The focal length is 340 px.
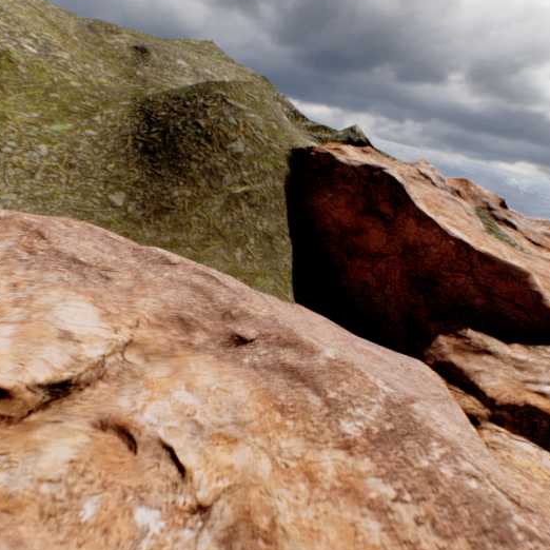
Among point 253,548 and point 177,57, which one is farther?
point 177,57

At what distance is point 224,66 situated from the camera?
210 ft

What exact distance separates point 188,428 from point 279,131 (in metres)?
28.5

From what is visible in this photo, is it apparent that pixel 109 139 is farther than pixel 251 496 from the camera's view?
Yes

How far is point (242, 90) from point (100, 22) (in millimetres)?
50166

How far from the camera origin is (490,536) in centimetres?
982

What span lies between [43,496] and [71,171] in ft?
74.6

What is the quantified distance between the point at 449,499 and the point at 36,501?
12.3 metres

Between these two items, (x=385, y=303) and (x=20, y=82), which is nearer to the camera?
(x=385, y=303)

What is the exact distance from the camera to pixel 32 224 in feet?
60.4

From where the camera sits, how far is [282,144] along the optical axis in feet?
105

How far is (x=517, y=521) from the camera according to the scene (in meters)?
10.2

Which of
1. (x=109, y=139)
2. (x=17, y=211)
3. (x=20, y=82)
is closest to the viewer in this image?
(x=17, y=211)

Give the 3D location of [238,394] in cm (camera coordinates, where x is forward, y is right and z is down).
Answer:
(1334, -148, 482)

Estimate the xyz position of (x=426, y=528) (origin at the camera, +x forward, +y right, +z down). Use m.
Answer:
(9.91, 4.46, 7.52)

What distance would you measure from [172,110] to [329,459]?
31.1 metres

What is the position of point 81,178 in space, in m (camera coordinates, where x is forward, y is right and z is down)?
(24.66, -14.34, -7.10)

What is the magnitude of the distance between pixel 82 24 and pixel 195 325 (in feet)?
228

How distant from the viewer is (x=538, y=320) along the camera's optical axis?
942 inches

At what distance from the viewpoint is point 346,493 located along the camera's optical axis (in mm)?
10528

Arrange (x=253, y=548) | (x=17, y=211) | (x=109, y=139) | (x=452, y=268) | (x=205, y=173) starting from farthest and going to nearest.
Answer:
(x=109, y=139)
(x=205, y=173)
(x=452, y=268)
(x=17, y=211)
(x=253, y=548)

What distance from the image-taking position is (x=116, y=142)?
2830 cm

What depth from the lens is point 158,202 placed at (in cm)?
2465
